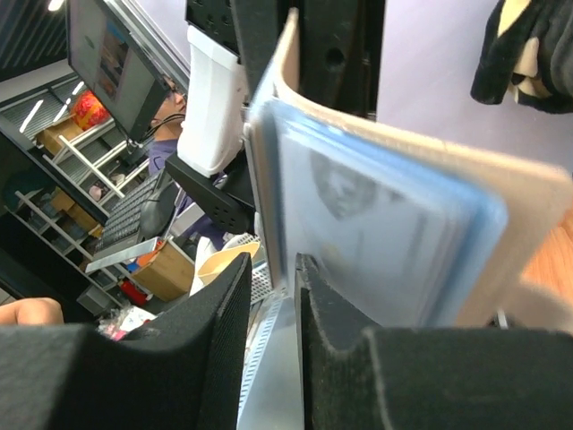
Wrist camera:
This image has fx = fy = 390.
**For this image, is point column 16, row 92 less than 200 cm away from the camera?**
No

**Check whether point column 560, row 88 lies at a greater depth than point column 183, row 291.**
No

**I'm trying to tell which is farther from the camera, point column 209, row 377 or point column 67, row 193.**
Point column 67, row 193

**Estimate the camera's range to point column 3, row 126.**
386 cm

**How far off is point column 305, row 42 from whoever took this picture?**
16 cm

**How far is it from point column 305, row 42 over to point column 560, row 88?**
48 cm

**Using depth, how far is point column 16, row 92 from point column 3, row 126?**
38 cm

